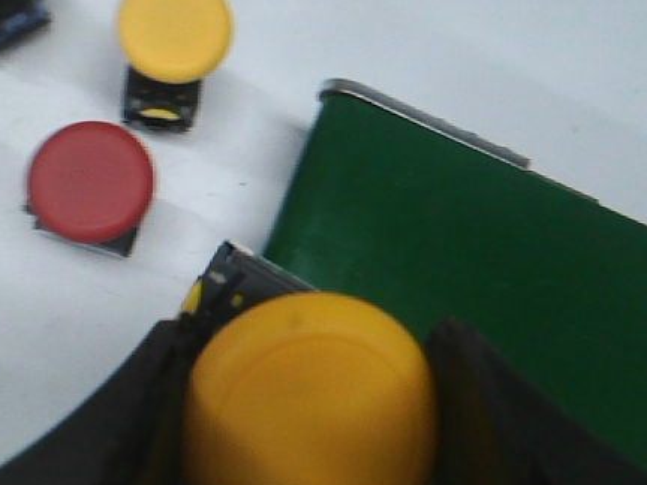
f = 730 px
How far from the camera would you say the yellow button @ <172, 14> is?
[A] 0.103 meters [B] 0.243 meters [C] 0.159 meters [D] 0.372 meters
[B]
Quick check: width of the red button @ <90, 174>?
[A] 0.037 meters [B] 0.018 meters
[A]
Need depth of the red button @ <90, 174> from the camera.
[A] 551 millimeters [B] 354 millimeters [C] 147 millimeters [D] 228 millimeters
[D]
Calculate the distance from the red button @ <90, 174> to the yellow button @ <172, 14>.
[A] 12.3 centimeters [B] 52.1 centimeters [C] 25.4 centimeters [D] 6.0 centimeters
[D]
